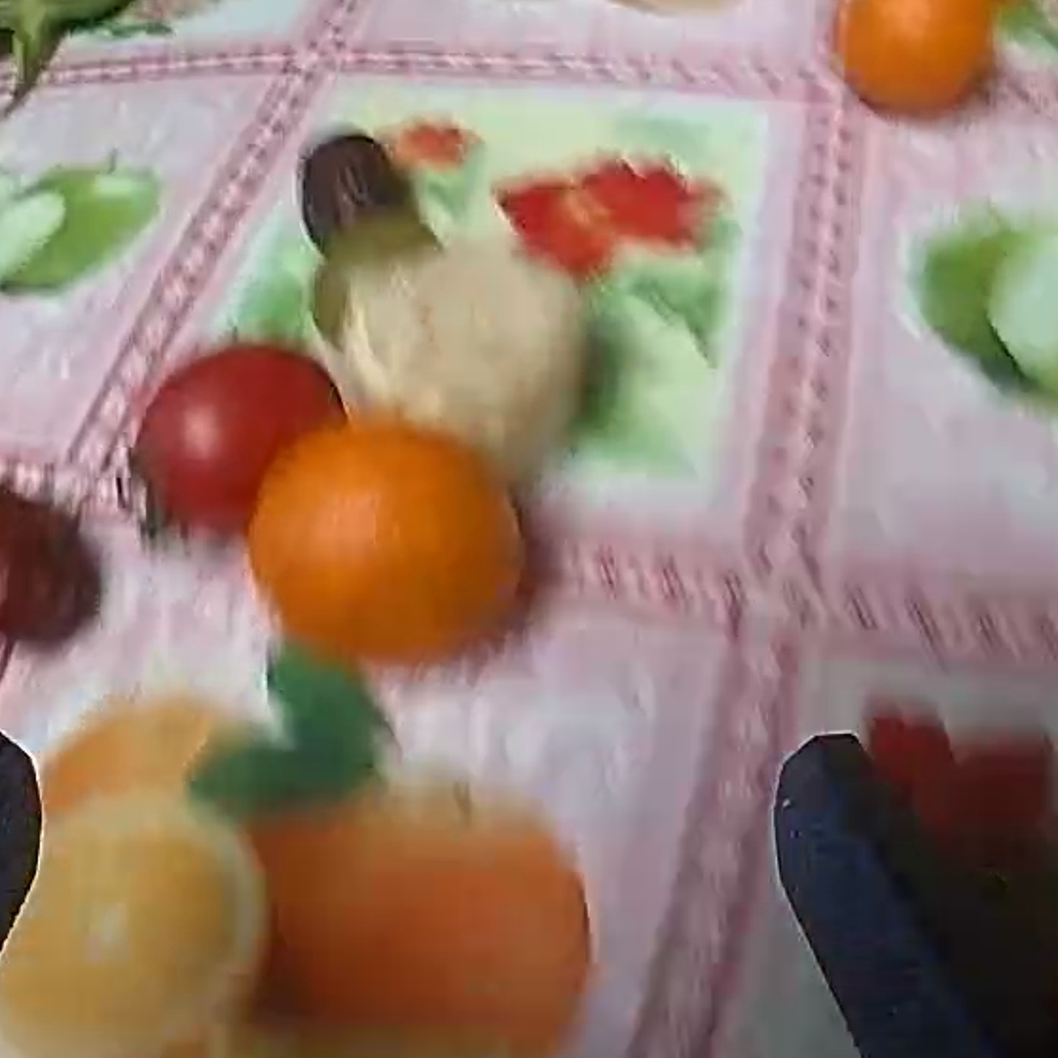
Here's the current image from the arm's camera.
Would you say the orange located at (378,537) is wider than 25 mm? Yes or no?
yes

